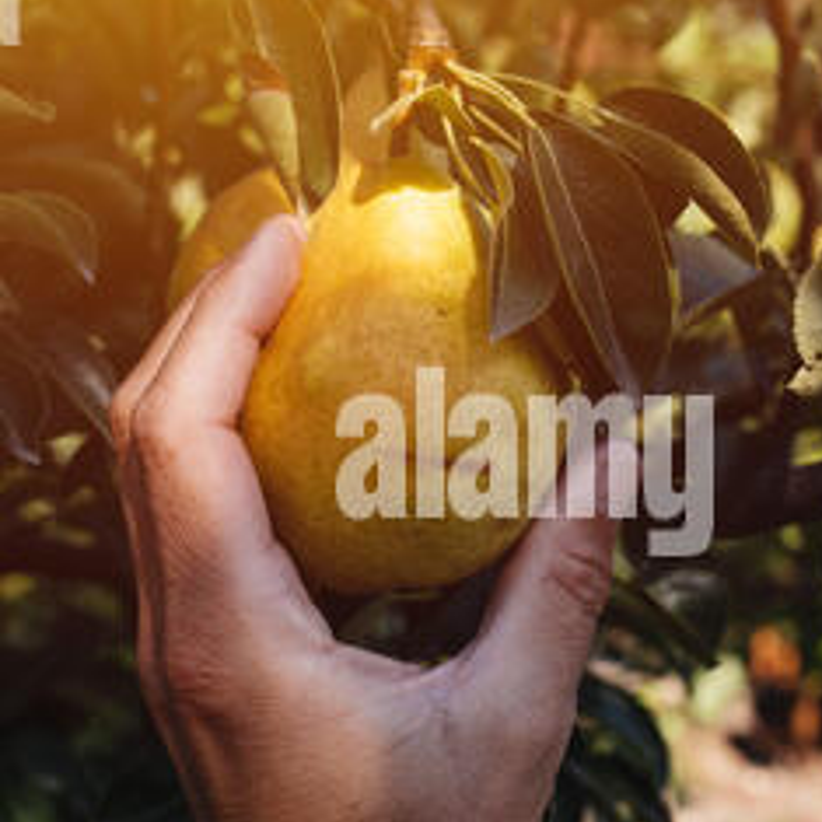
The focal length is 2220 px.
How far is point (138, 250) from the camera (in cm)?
58.8
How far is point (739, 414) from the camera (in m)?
0.60
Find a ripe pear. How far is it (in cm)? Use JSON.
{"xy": [379, 348], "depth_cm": 47.8}
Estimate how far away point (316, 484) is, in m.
0.49
